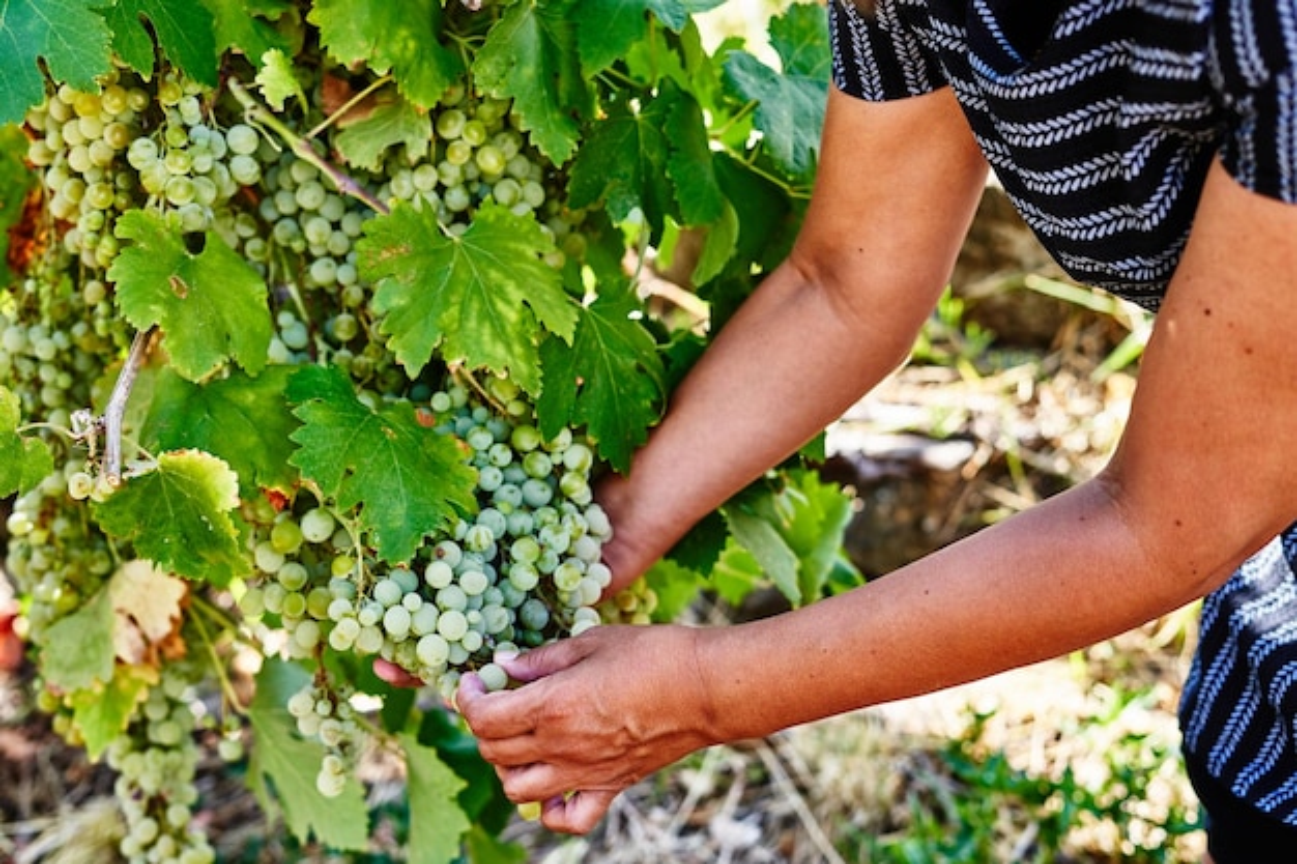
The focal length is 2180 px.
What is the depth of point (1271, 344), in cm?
80.1
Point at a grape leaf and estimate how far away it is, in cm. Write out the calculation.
Position in the image: (465, 291)
Opposite edges: (357, 249), (570, 330)
Size in the image = √((570 − 357)² + (330 − 249)²) = 228 px
Physical size ≈ 10.5 cm
Distance from the camera = focal length × physical size / size in the image = 2180 × 10.5 / 228 = 100.4 cm
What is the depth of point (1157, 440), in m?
0.84
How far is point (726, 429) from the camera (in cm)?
109.8
